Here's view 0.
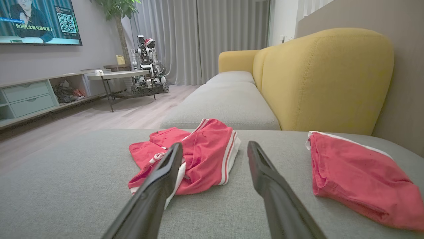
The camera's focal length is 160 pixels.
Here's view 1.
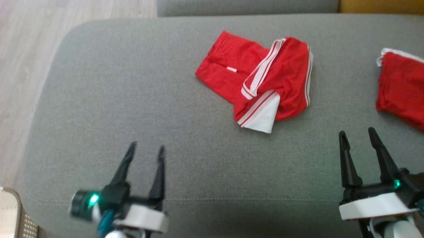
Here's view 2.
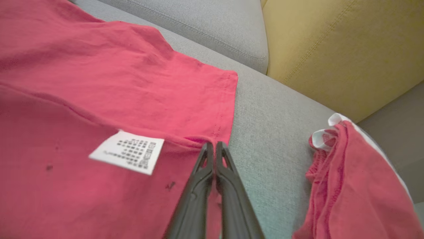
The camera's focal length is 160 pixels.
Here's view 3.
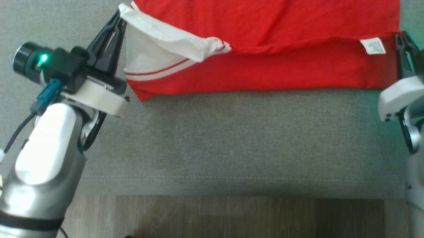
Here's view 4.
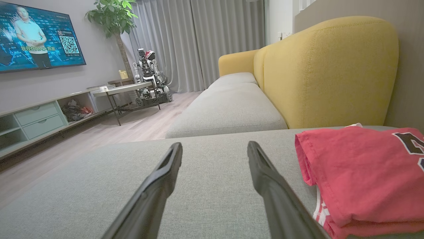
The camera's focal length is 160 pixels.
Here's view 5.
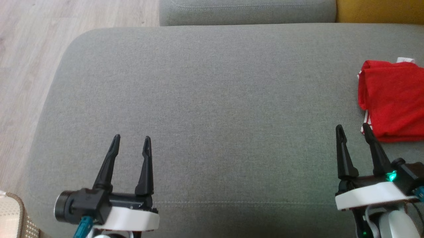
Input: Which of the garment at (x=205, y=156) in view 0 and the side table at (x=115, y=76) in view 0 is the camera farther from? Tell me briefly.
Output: The side table.
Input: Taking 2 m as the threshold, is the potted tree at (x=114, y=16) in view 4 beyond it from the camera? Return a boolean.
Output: True
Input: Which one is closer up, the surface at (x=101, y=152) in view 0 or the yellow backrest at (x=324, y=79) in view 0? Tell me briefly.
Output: Pretty sure it's the surface at (x=101, y=152) in view 0.
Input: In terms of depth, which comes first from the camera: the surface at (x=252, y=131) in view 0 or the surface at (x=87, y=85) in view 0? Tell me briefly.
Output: the surface at (x=252, y=131) in view 0
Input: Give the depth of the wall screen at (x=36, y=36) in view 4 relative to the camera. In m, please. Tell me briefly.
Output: 1.869 m or so.
